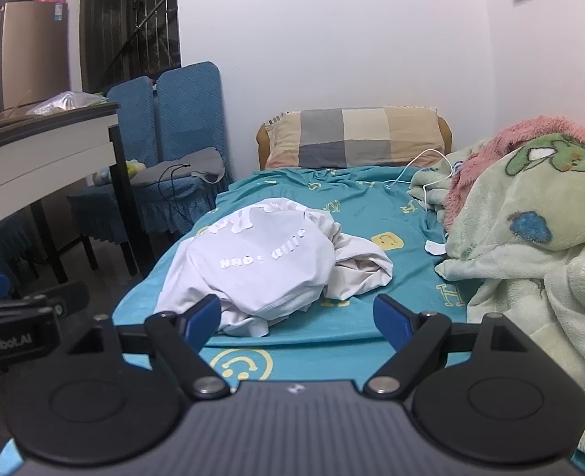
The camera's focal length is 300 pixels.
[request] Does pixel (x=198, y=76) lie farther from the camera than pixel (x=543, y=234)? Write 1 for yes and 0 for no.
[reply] 1
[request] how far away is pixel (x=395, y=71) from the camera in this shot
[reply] That's 45 inches.
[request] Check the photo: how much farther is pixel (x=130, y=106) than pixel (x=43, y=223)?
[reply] The gap is 8 inches.
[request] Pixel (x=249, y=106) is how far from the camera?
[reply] Maybe 53 inches.
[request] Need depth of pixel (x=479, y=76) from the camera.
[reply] I'd estimate 41 inches.
